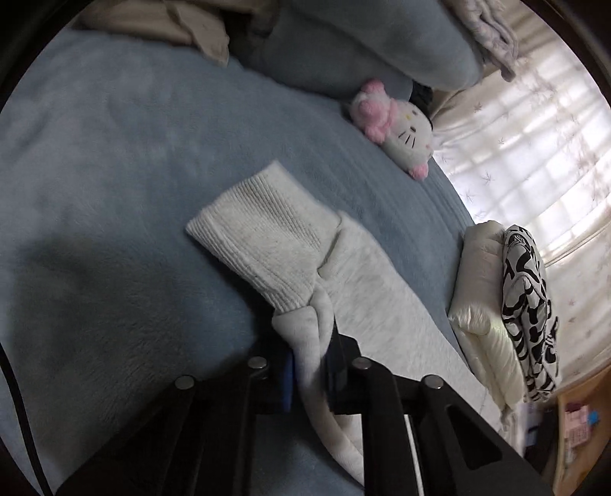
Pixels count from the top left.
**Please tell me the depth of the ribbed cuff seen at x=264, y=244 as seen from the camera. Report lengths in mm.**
116 millimetres

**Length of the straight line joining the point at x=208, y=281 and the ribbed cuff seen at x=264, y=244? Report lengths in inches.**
1.3 inches

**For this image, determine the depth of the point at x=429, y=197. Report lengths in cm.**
47.5 centimetres

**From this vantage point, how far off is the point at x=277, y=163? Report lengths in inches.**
7.2 inches

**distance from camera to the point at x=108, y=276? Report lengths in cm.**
7.4 centimetres

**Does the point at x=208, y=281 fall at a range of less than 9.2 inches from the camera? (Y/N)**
Y

